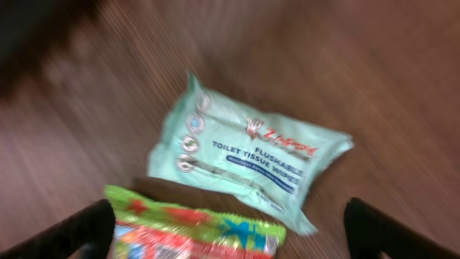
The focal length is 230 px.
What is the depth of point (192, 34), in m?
0.200
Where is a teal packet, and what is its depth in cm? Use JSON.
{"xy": [238, 151], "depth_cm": 16.4}
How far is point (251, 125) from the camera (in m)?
0.160
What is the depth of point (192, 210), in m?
0.179
